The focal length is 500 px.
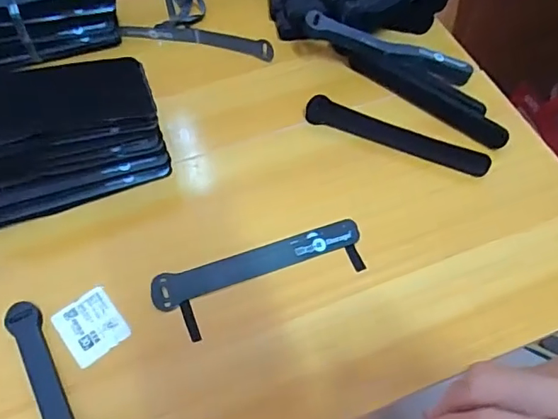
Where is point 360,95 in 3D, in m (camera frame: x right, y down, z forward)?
(0.094, -0.132, 0.584)

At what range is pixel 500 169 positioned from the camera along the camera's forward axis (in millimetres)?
521

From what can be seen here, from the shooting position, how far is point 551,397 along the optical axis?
19.1 centimetres

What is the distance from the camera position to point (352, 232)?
0.486 meters

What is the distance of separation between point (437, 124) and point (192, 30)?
1.063 ft

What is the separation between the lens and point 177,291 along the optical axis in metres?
0.459

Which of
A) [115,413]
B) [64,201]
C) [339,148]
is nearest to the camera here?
[115,413]

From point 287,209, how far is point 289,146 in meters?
0.076

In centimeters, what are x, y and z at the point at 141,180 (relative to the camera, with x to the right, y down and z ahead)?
(-14.1, -3.0, 51.9)

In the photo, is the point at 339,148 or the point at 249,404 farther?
the point at 339,148

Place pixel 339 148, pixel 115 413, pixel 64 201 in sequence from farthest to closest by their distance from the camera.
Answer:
pixel 339 148, pixel 64 201, pixel 115 413

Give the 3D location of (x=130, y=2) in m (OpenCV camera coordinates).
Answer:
(-0.200, -0.279, 0.678)

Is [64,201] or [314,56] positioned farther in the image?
[314,56]

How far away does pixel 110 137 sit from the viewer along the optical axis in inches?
19.22

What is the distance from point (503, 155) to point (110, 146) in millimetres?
402

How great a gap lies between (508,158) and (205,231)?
0.326 m

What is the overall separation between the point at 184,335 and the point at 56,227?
175 mm

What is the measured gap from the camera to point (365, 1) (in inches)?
22.95

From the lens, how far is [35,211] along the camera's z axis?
0.493 meters

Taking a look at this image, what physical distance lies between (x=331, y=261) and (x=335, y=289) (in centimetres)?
2.7

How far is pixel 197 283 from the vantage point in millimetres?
466

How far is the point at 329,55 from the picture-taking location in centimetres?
60.2

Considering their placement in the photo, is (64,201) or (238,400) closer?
(238,400)
